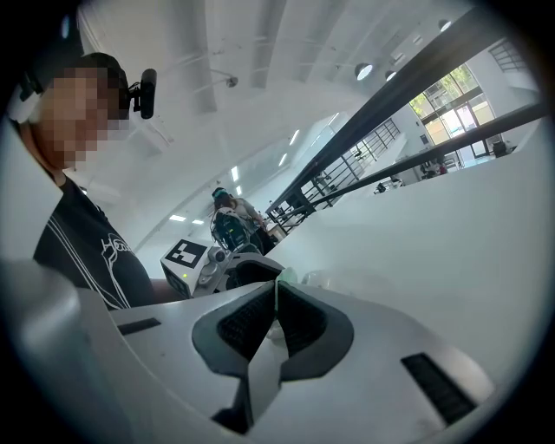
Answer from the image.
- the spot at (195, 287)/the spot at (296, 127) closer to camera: The spot at (195, 287).
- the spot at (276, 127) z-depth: 279 cm.
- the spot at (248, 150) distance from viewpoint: 261 cm.
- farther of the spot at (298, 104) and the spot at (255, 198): The spot at (255, 198).
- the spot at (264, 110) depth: 269 cm.
